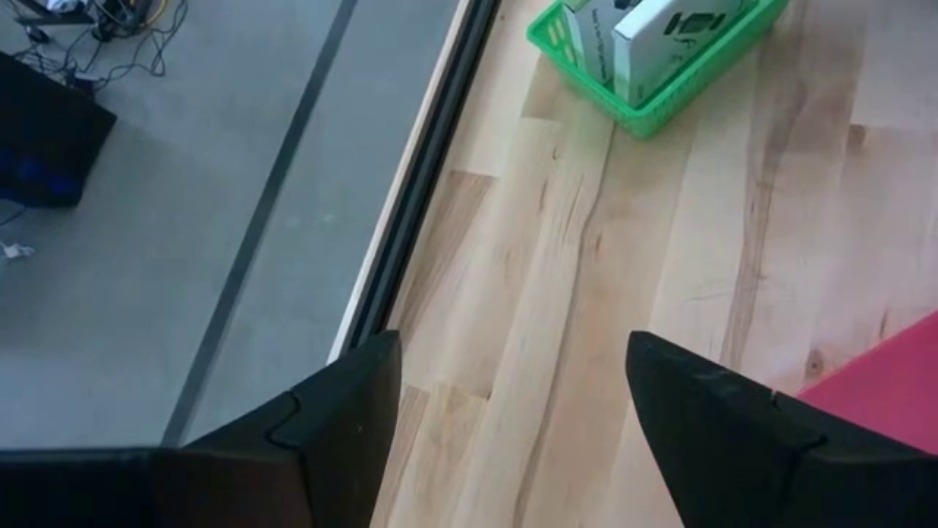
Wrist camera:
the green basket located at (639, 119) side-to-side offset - 3.6 in to the right
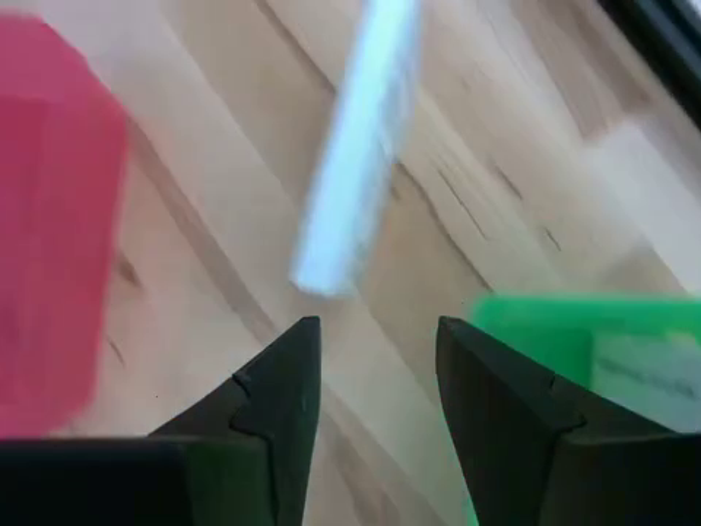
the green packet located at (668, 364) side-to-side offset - 4.1 in to the right
